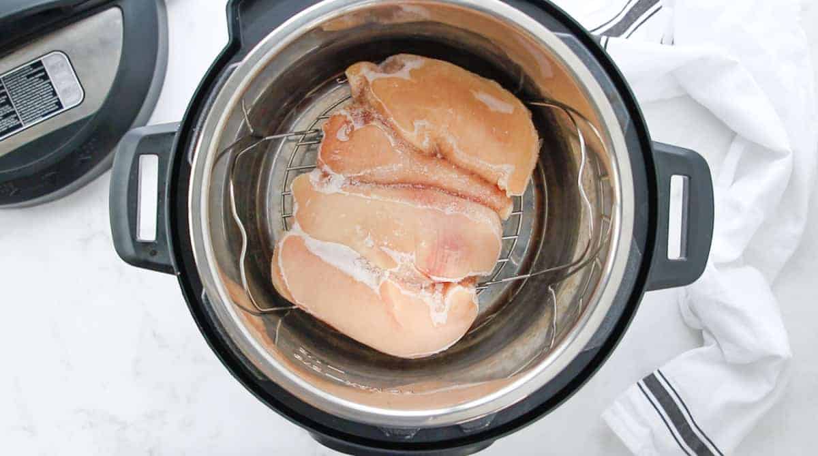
In terms of depth, which comes first from the camera: the pot handle seen at column 131, row 191 or the spot at pixel column 755, row 375?
The pot handle seen at column 131, row 191.
Say how far the spot at pixel column 45, row 317 is from the pot handle seen at column 131, row 191. Give it in cm.
Approx. 20.0 cm.
how far apart the spot at pixel column 103, row 82 and the raw chicken meat seen at column 406, row 204
Give it in cm.
Approx. 24.4 cm.
I'm wondering how far the spot at pixel column 465, row 358 is from the spot at pixel column 755, row 375. Give it in cm.
Approx. 22.6 cm.
Say which is nearer to the lens: the spot at pixel column 103, row 82 or the raw chicken meat seen at column 406, row 204.
The raw chicken meat seen at column 406, row 204.
